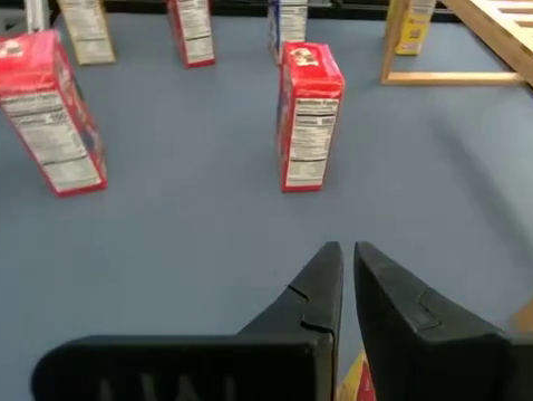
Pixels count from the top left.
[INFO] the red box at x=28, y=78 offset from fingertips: 8.5 inches to the left, 1.8 inches up and 6.6 inches forward.
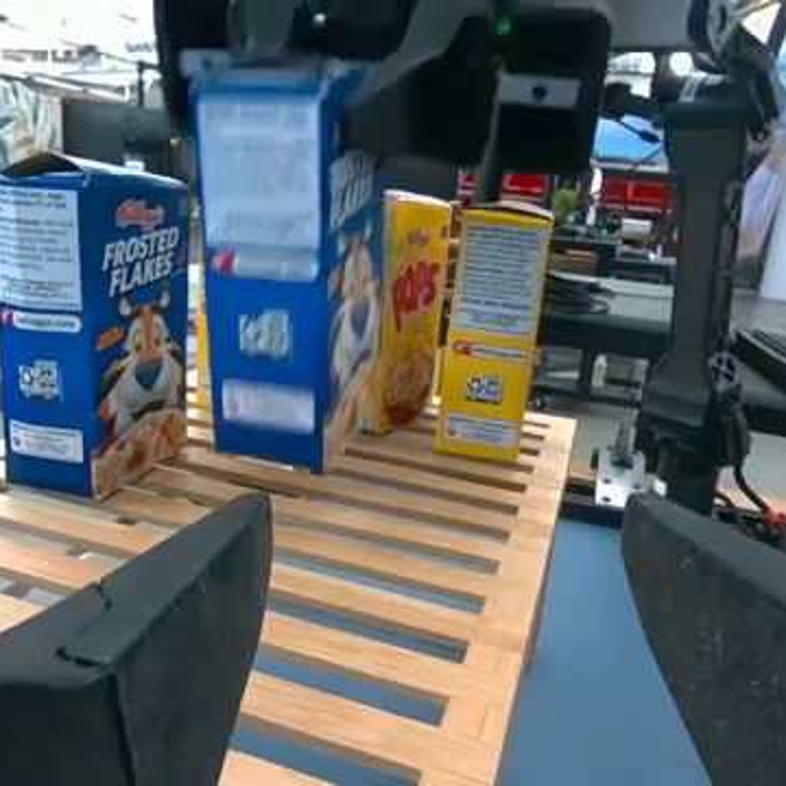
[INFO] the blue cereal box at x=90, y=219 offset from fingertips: 4.5 inches to the left, 1.2 inches up and 6.1 inches forward.
